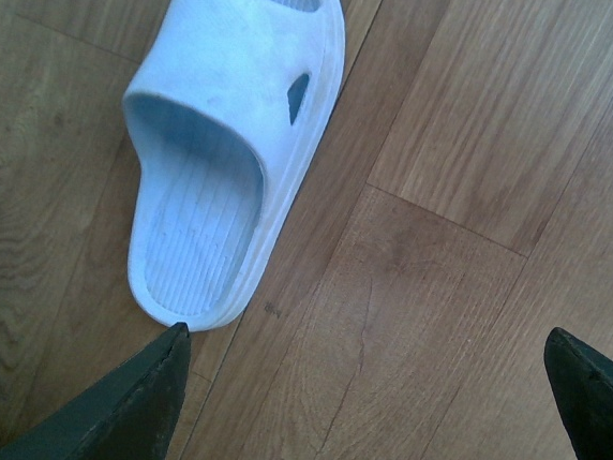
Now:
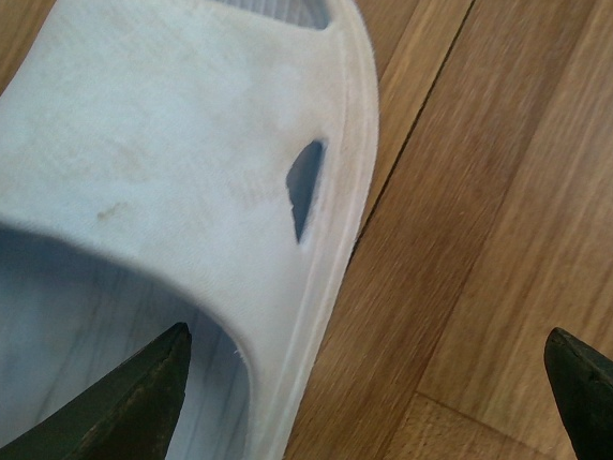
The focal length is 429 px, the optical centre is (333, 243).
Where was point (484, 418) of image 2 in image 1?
[401, 195]
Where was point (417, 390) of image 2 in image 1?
[366, 182]
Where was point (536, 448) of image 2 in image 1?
[426, 208]
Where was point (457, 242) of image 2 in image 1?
[388, 103]
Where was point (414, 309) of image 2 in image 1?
[365, 140]
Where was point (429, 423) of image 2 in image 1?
[372, 198]
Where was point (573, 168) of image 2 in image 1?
[452, 59]
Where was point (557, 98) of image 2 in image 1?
[446, 17]
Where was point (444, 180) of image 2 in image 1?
[381, 69]
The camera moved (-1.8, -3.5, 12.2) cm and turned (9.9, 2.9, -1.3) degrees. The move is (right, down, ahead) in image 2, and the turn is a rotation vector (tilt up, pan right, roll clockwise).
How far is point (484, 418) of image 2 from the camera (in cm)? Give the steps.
In image 1: (401, 195)
Lens distortion: small
With the camera's turn undone = (401, 195) rotated by (-9.9, -2.9, 1.3) degrees = (379, 271)
Disparity in y = 271 − 418 = -147 px
Pixels from centre = 271 − 243 = 28 px
Depth = (focal length × move down − pixels from centre × move ahead) / disparity = (429 × (-3.5) − 28 × 12.2) / (-147) = (-1501.5 − 341.6) / (-147) = -1843.1 / (-147) = 12.5 cm
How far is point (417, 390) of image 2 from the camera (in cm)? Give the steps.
In image 1: (366, 182)
Lens distortion: small
With the camera's turn undone = (366, 182) rotated by (-9.9, -2.9, 1.3) degrees = (344, 257)
Disparity in y = 257 − 390 = -133 px
Pixels from centre = 257 − 243 = 14 px
Depth = (focal length × move down − pixels from centre × move ahead) / disparity = (429 × (-3.5) − 14 × 12.2) / (-133) = (-1501.5 − 170.8) / (-133) = -1672.3 / (-133) = 12.6 cm
